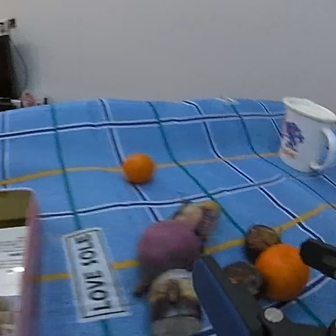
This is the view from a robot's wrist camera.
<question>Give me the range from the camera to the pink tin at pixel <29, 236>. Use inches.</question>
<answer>6.8 inches</answer>
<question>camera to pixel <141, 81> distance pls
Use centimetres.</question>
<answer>142.1 centimetres</answer>
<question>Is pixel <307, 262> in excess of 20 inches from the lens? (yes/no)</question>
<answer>no</answer>
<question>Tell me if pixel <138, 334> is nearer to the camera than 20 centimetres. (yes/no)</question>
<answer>yes</answer>
